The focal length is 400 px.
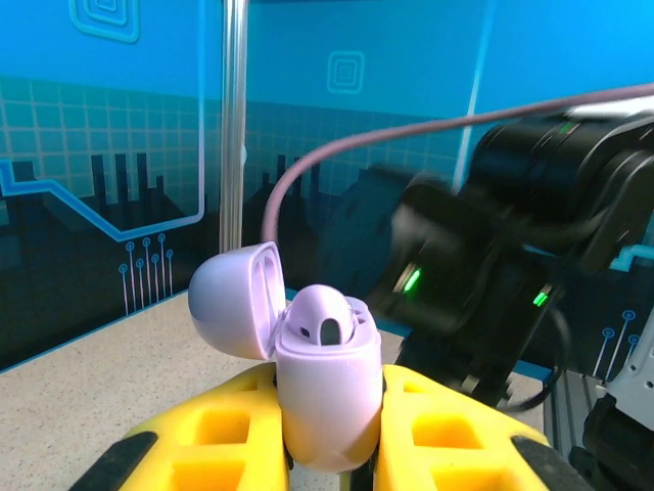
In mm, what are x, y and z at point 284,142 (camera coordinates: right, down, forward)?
(-91, -221, 860)

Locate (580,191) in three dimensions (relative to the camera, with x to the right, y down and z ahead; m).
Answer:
(0.111, -0.023, 0.172)

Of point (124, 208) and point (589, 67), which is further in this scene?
point (124, 208)

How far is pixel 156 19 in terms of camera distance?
69.4cm

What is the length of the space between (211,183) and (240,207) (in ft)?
0.294

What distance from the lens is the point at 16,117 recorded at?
1.778 feet

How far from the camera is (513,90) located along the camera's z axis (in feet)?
2.114

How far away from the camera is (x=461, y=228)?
17.3cm

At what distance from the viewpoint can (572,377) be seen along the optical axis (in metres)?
0.678

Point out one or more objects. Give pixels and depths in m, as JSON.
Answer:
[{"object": "seated earbud", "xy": [329, 312], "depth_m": 0.070}]

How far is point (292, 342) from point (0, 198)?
656 mm

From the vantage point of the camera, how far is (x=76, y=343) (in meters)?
0.646

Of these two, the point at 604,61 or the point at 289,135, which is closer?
the point at 604,61

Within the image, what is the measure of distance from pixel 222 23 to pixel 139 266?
528 mm

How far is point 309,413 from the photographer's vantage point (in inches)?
2.66

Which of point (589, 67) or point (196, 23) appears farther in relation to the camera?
point (196, 23)

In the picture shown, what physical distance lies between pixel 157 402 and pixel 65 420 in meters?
0.106

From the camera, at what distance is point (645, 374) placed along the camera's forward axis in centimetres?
35.2
